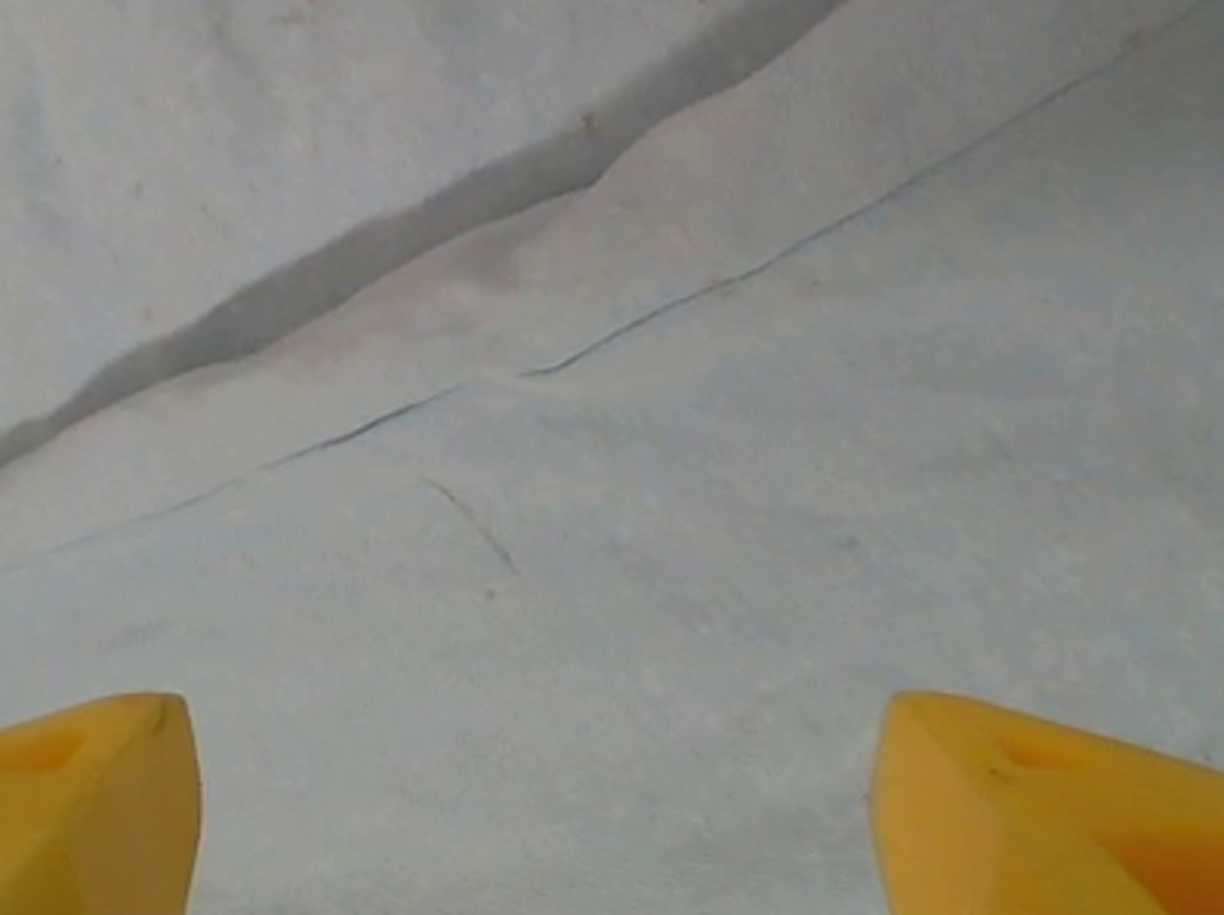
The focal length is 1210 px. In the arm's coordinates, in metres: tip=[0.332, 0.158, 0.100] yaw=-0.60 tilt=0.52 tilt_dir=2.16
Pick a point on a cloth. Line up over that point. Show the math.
Cloth: at (1034, 349)
Going straight down, the gripper lands at: (815, 413)
Gap right in the image ~ 0.027 m
Gap up in the image ~ 0.012 m
Image right, in the arm's axes = (cos(yaw), sin(yaw)) = (cos(-0.60), sin(-0.60)) = (0.825, -0.565)
Image up, in the arm's axes = (-sin(yaw), cos(yaw)) = (0.565, 0.825)
Move = gap right * image right + gap up * image up = 0.027 * (0.825, -0.565) + 0.012 * (0.565, 0.825) = (0.029, -0.005) m
New position = tip + move = (0.332, 0.158) + (0.029, -0.005) = (0.361, 0.153) m
Distance to move = sqrt(0.029**2 + (-0.005)**2) = 0.029 m
Lined up before moving (within 0.02 m)? 0.029 >= 0.02, so no
